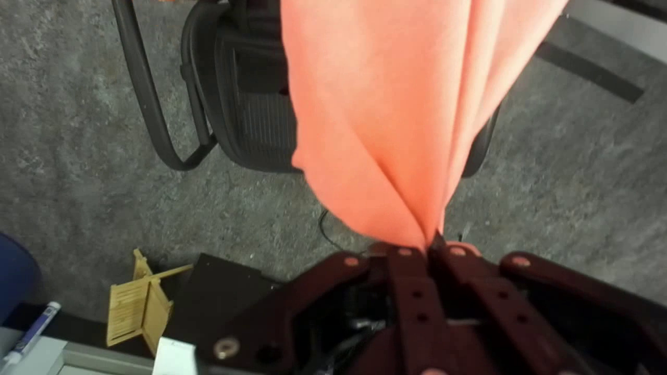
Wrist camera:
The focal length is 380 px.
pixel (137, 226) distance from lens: 68.5 inches
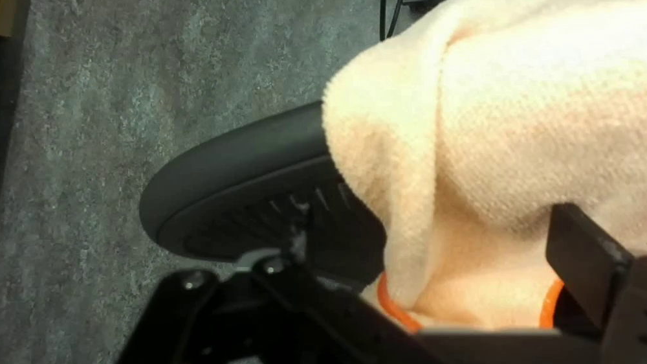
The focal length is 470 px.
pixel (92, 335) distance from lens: 58.9 inches
